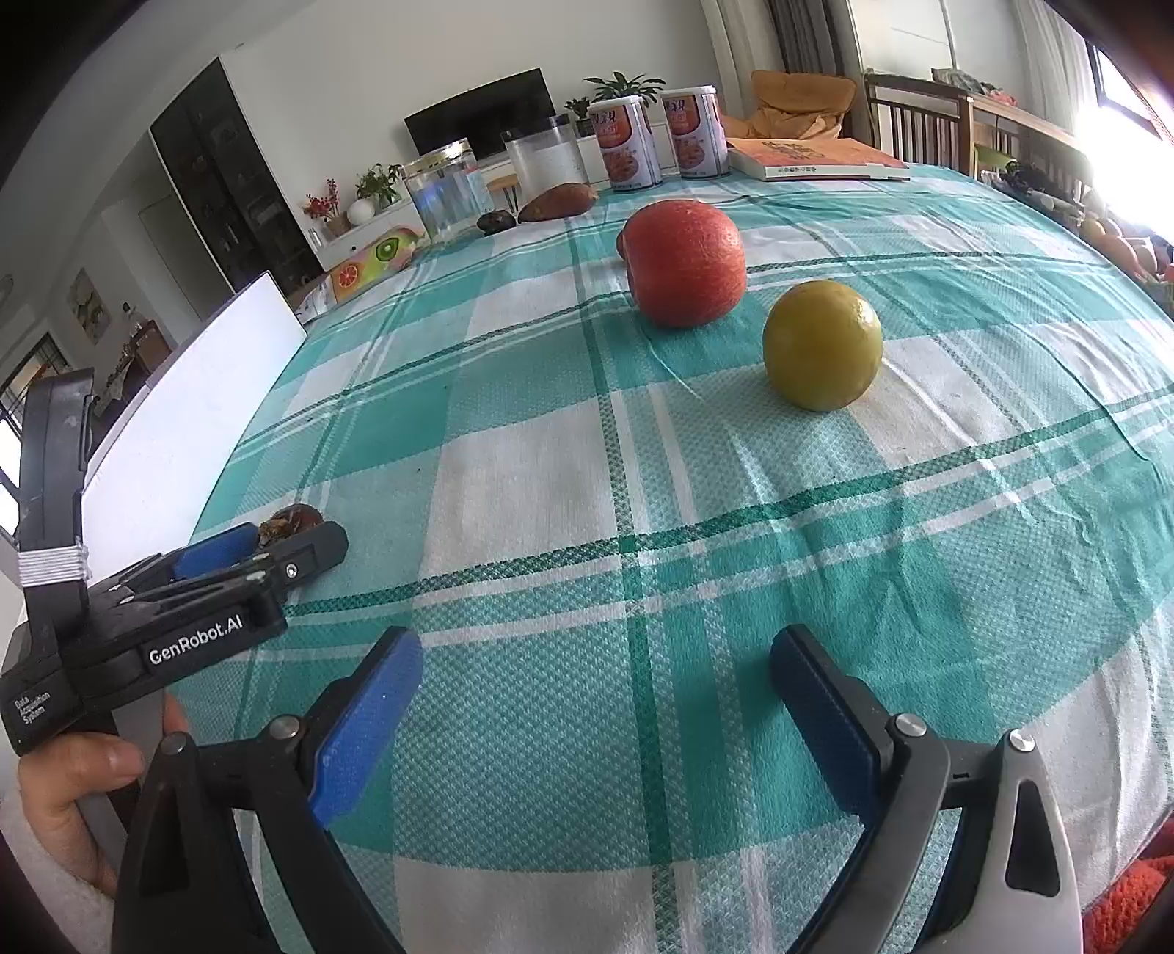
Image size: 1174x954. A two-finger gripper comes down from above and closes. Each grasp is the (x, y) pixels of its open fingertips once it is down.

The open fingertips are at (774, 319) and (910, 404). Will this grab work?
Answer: Yes

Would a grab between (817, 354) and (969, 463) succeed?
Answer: No

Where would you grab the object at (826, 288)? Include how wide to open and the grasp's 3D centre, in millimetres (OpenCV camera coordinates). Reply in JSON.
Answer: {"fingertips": [[727, 365], [908, 367]], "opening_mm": 76, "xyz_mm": [88, -55, 154]}

